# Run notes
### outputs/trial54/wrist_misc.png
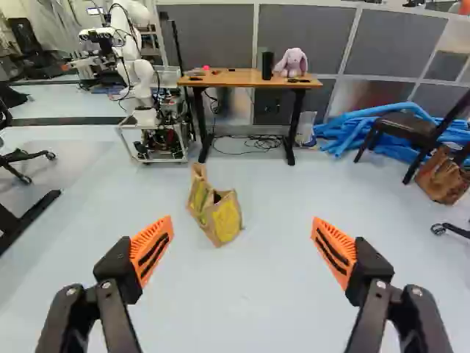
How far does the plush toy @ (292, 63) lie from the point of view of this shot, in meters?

The depth is 1.3 meters.

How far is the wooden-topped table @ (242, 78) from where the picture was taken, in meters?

It's about 1.3 meters away.

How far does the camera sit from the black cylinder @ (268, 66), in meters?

1.2 meters.

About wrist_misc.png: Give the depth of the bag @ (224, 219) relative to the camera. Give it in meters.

Its depth is about 1.0 meters.

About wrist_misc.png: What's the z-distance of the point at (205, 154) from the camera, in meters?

Approximately 1.8 meters.

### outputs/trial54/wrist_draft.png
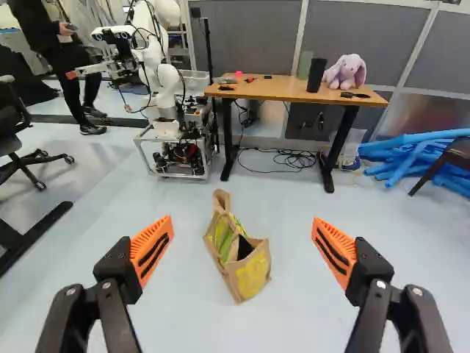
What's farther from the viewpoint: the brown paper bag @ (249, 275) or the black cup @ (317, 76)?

I think the black cup.

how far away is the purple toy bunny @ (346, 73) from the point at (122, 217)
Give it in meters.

Just about 1.7 meters.

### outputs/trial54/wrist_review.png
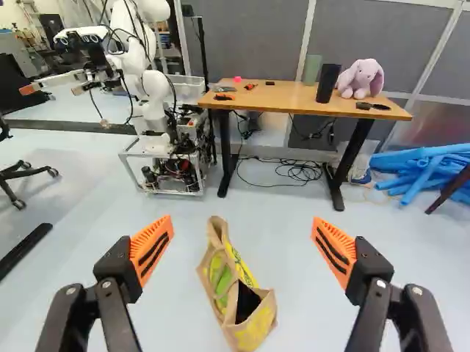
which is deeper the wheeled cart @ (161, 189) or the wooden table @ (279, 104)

The wheeled cart.

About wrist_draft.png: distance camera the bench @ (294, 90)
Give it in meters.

It's roughly 1.1 meters from the lens.

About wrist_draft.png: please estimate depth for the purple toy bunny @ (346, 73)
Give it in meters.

Depth: 1.0 meters.

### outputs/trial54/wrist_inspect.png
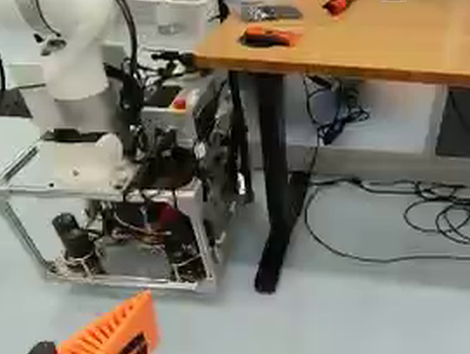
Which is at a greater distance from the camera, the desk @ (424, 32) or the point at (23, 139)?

Looks like the point at (23, 139).

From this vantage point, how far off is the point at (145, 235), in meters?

I'd estimate 1.2 meters.

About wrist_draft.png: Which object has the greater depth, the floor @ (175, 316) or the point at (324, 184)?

I think the point at (324, 184).

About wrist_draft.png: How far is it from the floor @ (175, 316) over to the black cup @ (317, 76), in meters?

The distance is about 1.4 meters.

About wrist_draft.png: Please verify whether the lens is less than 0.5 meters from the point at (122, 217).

No.

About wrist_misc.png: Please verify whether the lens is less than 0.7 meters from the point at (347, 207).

No.

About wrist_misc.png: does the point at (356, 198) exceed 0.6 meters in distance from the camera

Yes.

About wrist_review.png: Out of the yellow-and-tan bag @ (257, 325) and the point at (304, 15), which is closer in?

Looks like the yellow-and-tan bag @ (257, 325).

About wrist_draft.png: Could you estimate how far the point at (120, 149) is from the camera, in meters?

Roughly 1.9 meters.

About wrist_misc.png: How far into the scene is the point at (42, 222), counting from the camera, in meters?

That's 1.2 meters.

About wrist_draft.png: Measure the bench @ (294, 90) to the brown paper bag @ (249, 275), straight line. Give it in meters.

Estimated: 1.1 meters.

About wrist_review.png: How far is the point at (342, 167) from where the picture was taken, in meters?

Around 1.2 meters.

